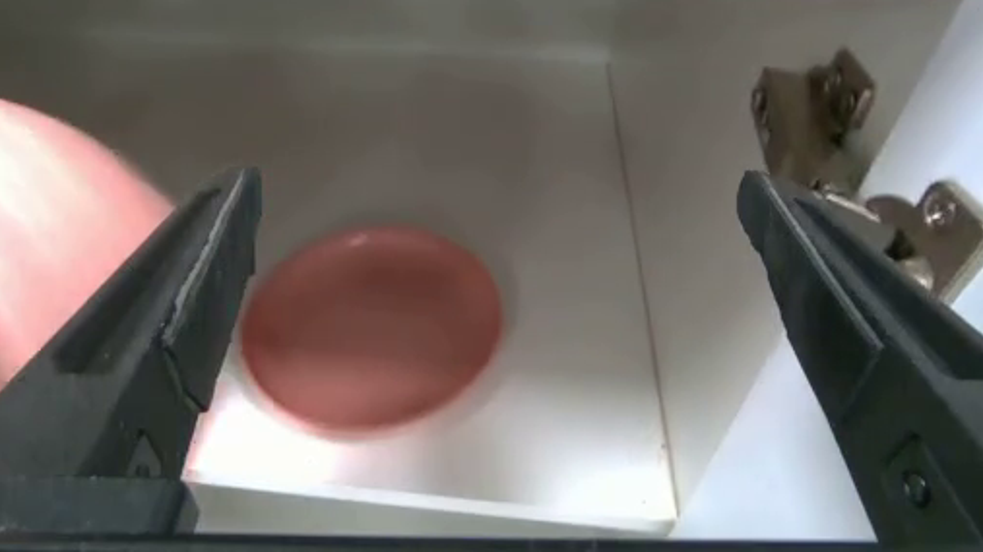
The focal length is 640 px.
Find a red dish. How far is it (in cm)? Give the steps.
Pixel: (375, 310)
Opposite edges: (258, 384), (485, 271)
Size in pixels = √((485 - 258)² + (384 - 271)²) = 254 px
Physical size ≈ 16.5 cm
Distance = focal length × physical size / size in pixels = 640 × 16.5 / 254 = 41.6 cm
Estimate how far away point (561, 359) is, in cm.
42.5
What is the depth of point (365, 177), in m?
0.577
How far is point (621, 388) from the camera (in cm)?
40.8
